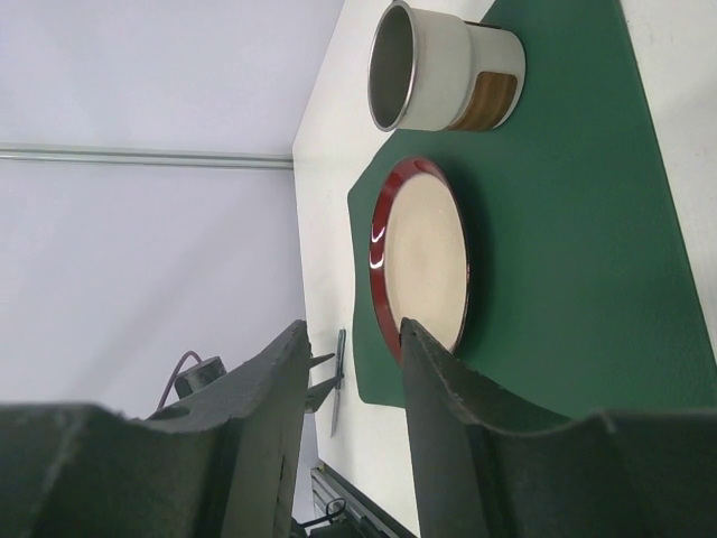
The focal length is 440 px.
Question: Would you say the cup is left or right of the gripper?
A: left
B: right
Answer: B

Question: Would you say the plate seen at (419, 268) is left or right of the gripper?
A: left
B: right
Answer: B

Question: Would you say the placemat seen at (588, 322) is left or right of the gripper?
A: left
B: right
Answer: B

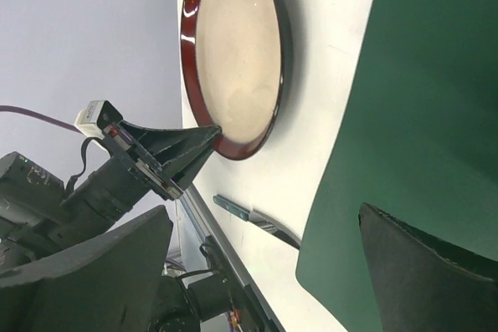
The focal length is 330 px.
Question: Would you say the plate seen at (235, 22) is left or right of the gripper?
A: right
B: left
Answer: B

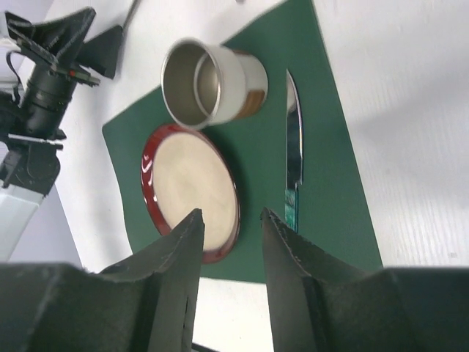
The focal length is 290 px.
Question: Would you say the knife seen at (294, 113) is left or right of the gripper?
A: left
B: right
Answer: B

